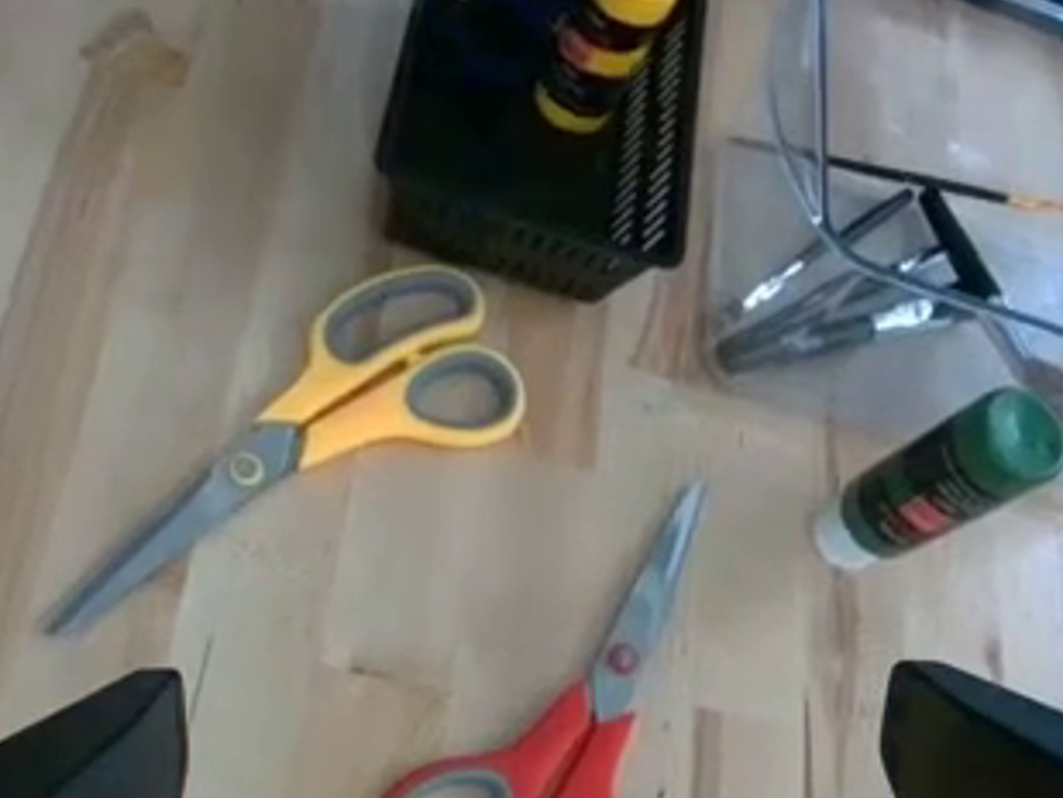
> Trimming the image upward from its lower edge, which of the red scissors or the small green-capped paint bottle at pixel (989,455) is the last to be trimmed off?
The small green-capped paint bottle
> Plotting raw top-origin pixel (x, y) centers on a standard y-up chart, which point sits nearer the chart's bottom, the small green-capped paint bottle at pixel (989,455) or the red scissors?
The small green-capped paint bottle
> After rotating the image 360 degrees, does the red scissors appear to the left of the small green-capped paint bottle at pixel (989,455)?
Yes
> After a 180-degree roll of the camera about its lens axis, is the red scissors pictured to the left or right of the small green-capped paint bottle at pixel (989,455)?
Right
